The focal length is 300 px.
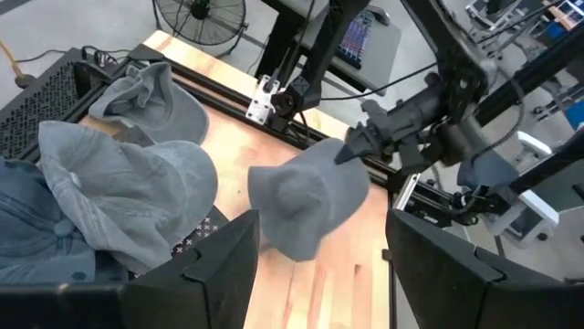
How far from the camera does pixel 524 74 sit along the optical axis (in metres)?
0.54

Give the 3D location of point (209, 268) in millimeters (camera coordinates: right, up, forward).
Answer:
(-18, -22, 64)

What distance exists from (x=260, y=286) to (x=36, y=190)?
37.9 centimetres

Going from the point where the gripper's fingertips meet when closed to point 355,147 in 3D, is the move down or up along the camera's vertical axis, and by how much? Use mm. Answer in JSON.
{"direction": "up", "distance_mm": 52}

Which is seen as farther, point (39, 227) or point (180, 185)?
point (180, 185)

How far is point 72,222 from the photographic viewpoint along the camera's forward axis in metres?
0.27

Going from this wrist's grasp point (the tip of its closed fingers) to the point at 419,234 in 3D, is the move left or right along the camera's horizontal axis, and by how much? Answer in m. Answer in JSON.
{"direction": "right", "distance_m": 0.025}

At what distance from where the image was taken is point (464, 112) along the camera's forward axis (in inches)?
17.10

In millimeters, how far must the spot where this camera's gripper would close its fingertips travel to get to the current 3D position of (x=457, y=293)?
52

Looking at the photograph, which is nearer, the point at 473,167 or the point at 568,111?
the point at 473,167

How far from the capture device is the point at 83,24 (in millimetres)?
1836

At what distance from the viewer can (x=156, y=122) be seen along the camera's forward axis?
614 mm

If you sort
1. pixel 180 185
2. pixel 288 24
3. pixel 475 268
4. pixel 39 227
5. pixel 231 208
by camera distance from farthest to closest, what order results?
pixel 288 24, pixel 231 208, pixel 180 185, pixel 39 227, pixel 475 268

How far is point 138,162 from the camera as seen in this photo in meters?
0.32

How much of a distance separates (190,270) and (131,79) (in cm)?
65.3

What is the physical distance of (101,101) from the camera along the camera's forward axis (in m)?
0.55

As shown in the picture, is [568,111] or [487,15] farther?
[487,15]

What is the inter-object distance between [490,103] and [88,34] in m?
2.18

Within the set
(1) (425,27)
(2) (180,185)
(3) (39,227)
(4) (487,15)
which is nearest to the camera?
(3) (39,227)

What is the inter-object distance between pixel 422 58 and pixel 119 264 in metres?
4.30

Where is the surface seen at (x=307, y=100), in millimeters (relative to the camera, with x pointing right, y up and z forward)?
(29, 153, 671)

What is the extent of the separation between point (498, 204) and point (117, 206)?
87.1 centimetres

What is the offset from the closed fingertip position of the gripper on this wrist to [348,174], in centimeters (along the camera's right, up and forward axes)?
(7.9, 0.8, 38.0)

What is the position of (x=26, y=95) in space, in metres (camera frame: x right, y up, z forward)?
(-0.752, 0.202, 0.823)

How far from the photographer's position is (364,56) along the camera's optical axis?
1094mm

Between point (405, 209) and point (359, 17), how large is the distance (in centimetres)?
83.7

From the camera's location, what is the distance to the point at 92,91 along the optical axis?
0.59 m
